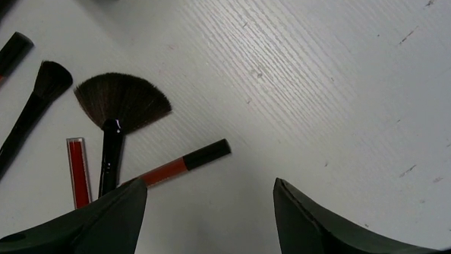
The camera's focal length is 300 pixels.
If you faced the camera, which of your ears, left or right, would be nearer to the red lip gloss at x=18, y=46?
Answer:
right
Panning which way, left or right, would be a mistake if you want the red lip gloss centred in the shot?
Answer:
right
